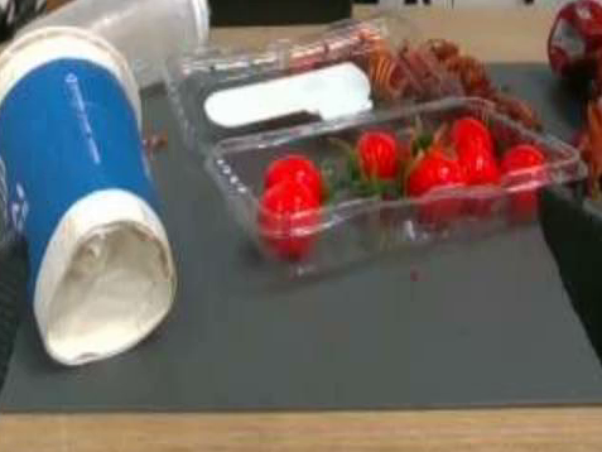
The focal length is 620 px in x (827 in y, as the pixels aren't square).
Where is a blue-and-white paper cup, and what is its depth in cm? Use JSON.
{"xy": [58, 149], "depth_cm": 26.8}
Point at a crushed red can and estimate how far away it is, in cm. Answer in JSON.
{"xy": [596, 54], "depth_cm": 48.2}
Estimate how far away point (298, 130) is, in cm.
38.6
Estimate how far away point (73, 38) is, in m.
0.32
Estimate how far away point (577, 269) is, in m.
0.11
